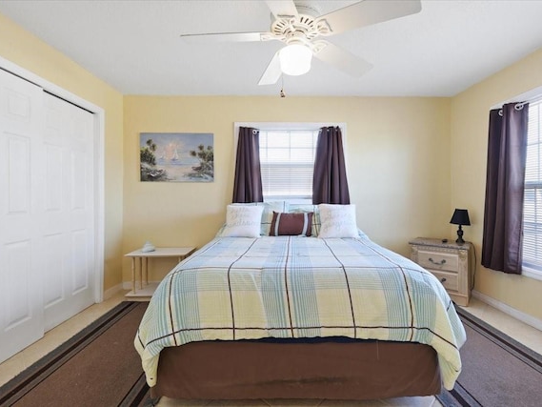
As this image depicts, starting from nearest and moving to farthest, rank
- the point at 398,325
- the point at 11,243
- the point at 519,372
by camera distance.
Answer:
the point at 398,325 → the point at 519,372 → the point at 11,243

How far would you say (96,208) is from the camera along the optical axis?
3.10m

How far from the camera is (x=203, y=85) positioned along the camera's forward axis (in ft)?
10.5

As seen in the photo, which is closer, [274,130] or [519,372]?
[519,372]

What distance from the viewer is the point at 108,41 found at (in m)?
2.36

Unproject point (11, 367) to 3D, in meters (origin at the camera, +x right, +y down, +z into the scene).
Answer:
(-1.76, 1.11, 1.95)

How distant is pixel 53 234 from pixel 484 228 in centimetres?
417

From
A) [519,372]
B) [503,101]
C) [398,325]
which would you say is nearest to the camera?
[398,325]

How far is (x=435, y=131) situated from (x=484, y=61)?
1047mm

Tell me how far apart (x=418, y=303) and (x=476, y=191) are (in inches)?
91.5

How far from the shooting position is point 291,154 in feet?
11.8

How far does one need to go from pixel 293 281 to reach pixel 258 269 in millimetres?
219

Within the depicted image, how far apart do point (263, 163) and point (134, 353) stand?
241 centimetres

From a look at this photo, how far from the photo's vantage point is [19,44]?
219cm

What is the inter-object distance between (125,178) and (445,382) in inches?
146

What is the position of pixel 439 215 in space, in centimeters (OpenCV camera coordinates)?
(219, 16, 347)

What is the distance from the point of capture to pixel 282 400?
156cm

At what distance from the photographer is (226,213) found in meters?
3.46

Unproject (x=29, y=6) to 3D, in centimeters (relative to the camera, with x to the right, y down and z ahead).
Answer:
(-166, -136, 197)

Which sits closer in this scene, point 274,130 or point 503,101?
point 503,101

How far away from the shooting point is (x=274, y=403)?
153 centimetres

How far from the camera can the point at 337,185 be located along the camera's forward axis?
3368 millimetres

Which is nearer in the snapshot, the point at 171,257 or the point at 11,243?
the point at 11,243
